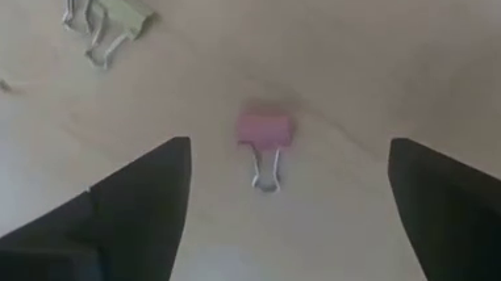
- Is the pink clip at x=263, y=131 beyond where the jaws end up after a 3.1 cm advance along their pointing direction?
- nope
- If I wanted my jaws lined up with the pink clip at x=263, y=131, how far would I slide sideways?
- 0.9 cm to the left
